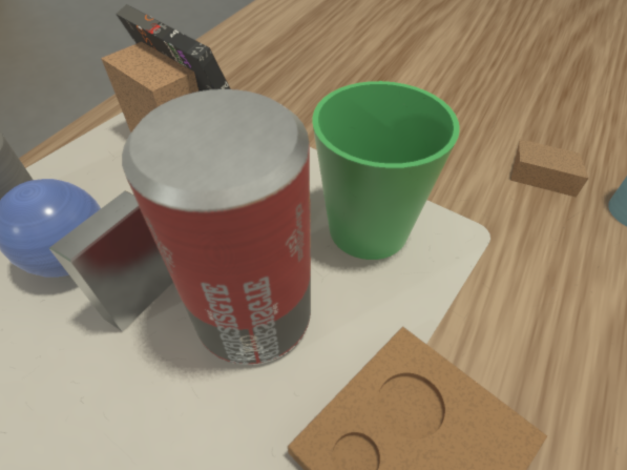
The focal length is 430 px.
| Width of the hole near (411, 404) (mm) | 32 |
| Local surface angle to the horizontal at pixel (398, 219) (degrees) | 82 |
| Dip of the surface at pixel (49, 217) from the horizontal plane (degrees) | 39 |
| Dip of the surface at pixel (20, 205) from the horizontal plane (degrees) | 18 |
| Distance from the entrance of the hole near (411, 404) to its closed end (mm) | 5 |
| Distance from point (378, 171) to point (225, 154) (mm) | 85 |
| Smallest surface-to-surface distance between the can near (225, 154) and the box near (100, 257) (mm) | 22 |
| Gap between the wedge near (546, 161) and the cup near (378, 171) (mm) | 91 |
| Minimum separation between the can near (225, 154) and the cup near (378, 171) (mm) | 28 |
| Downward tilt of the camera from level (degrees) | 48 |
